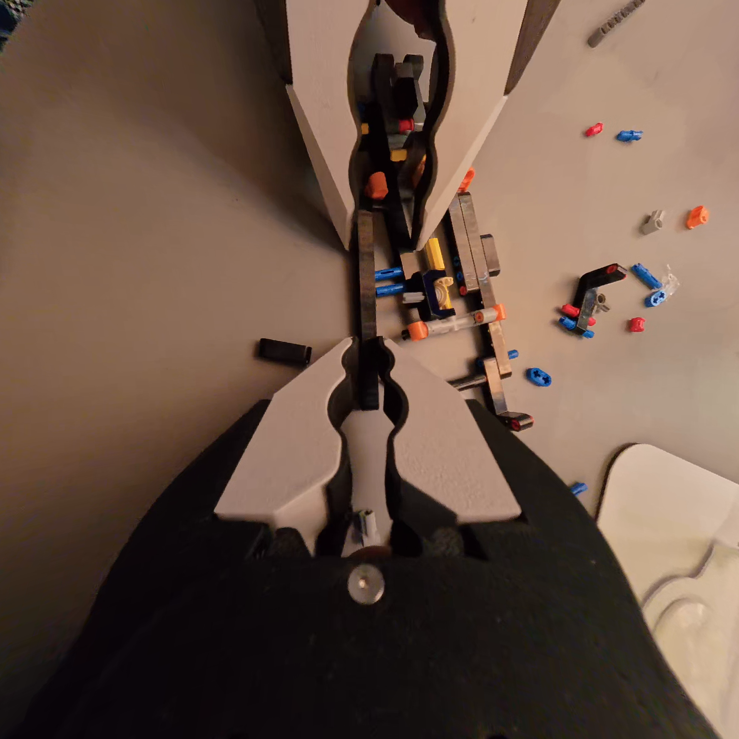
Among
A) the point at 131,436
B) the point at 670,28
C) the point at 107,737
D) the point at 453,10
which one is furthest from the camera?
the point at 670,28

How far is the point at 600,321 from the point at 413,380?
0.555ft

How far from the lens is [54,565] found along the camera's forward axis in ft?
0.390

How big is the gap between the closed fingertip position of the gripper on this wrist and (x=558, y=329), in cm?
12.2

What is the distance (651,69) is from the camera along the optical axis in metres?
0.222

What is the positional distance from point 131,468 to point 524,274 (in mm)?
222

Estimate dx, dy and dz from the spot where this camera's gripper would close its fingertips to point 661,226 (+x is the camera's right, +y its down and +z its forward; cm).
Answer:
(19.5, -8.1, 5.6)

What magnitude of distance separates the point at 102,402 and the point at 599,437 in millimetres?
265

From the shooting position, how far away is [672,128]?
226mm

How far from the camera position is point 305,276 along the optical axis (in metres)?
0.151

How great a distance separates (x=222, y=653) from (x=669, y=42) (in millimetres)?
415

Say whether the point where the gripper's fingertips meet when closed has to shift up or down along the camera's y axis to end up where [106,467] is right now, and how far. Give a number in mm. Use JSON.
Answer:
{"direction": "down", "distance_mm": 54}

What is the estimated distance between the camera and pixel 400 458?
7.5 cm

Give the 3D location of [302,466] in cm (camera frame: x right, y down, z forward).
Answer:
(-1.6, 2.3, 7.3)

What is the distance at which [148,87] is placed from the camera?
13.6 cm

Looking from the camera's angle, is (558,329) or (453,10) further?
(558,329)

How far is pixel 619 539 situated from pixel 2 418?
314 millimetres

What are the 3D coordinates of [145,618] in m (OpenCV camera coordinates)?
(-0.035, 0.039, 0.049)

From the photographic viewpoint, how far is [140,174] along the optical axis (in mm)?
133

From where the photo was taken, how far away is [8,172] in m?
0.121

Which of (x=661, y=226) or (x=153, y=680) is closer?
(x=153, y=680)

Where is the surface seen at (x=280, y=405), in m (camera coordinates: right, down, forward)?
(-0.026, 0.011, 0.091)

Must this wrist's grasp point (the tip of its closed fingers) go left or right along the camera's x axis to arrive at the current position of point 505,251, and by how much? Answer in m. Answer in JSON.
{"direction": "right", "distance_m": 0.079}

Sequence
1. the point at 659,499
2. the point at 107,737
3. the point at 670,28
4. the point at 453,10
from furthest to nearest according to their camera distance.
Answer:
1. the point at 670,28
2. the point at 659,499
3. the point at 453,10
4. the point at 107,737

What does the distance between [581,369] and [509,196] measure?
0.376 feet

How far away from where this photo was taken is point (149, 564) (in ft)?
0.180
